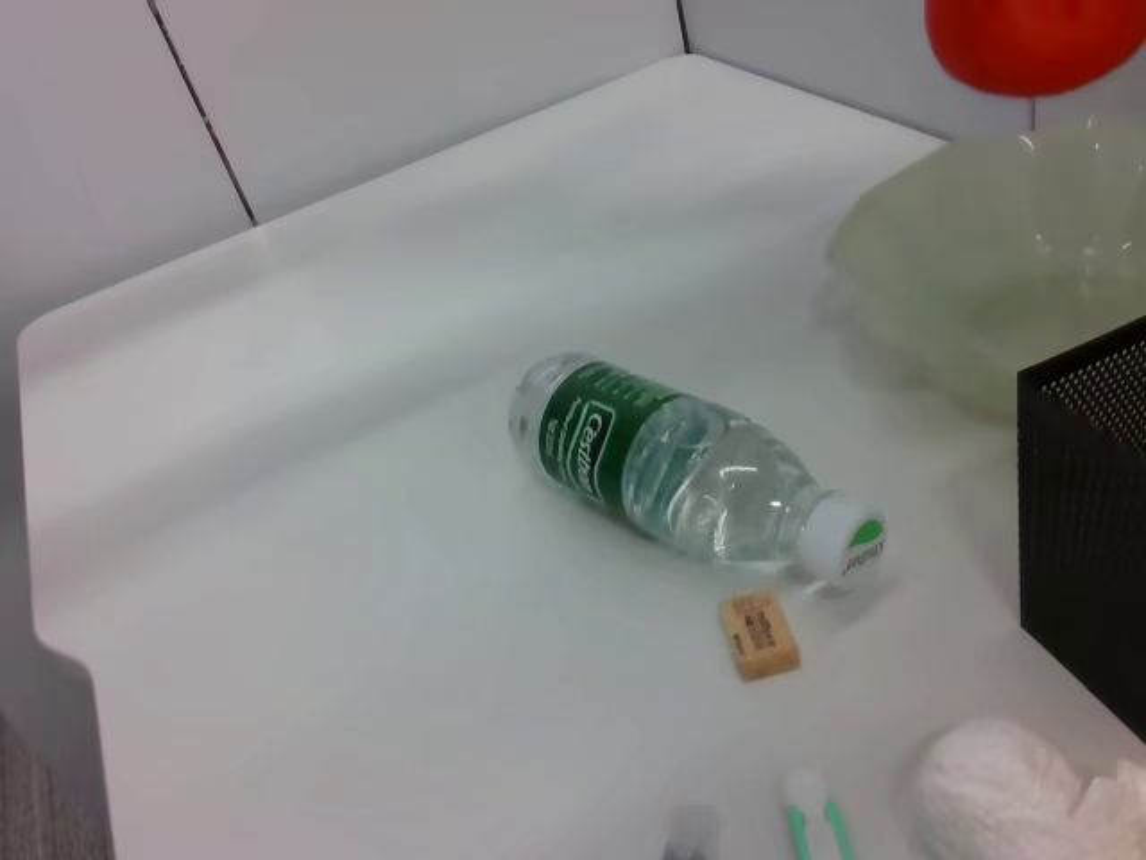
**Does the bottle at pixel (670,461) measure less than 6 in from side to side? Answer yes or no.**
yes

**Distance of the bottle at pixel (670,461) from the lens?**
About 0.427 m.

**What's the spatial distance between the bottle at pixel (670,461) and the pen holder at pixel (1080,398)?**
Estimated: 0.150 m.

